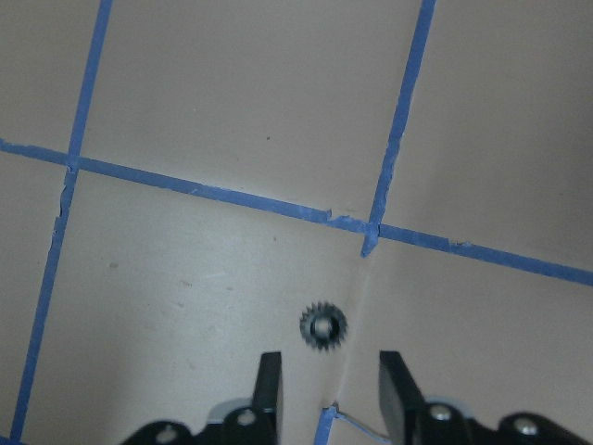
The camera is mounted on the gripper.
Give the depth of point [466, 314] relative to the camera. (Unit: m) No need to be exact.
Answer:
about 0.32 metres
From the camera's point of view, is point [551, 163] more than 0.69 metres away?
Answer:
no
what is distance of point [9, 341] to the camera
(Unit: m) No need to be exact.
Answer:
about 0.35 metres
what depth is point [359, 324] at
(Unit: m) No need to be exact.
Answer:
about 0.32 metres
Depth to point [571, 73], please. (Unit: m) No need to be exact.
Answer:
about 0.31 metres
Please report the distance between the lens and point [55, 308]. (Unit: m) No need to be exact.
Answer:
about 0.35 metres
